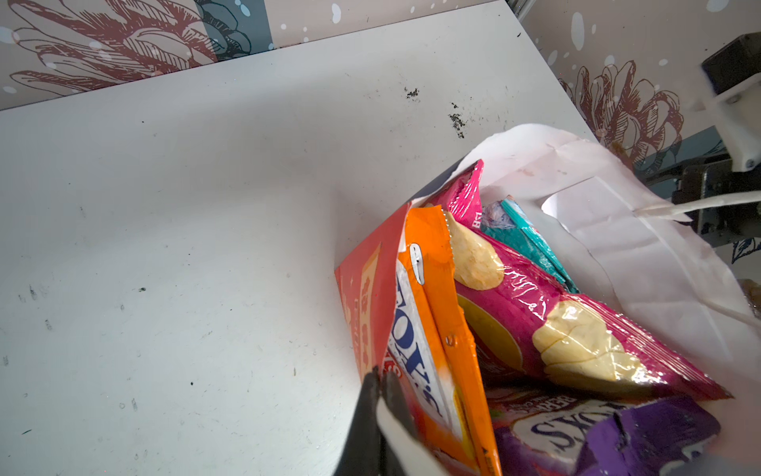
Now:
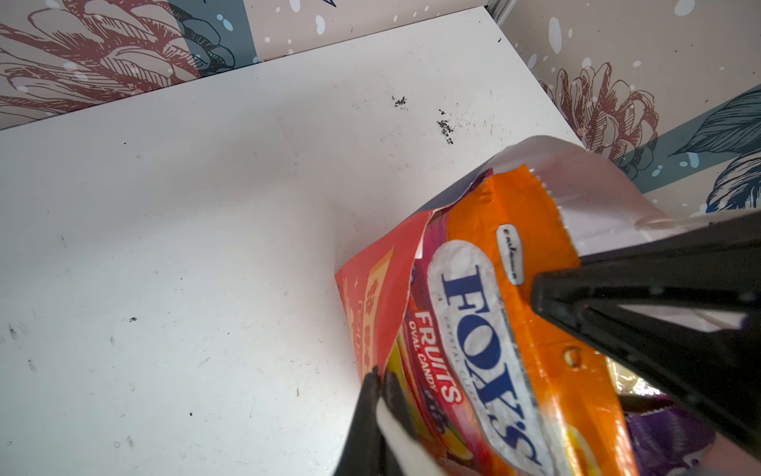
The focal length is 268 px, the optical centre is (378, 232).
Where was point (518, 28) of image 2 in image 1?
[540, 23]
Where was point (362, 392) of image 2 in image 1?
on the gripper
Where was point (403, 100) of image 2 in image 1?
[416, 92]
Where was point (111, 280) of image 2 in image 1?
[124, 251]
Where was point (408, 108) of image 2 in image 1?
[420, 100]
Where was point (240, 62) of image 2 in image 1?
[256, 48]
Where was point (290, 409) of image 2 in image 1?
[286, 388]
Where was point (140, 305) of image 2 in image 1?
[149, 277]
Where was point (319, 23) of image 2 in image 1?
[335, 11]
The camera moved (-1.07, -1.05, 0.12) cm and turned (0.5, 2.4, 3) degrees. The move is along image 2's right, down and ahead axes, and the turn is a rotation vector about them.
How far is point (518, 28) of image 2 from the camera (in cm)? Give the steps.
Same point in image 1: (540, 23)
Lens distortion: small, but non-square pixels can throw off triangulation
Estimated depth: about 63.1 cm
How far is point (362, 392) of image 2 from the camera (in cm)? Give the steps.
Same point in image 1: it moves with the camera, so can't triangulate
Estimated depth: about 8.2 cm
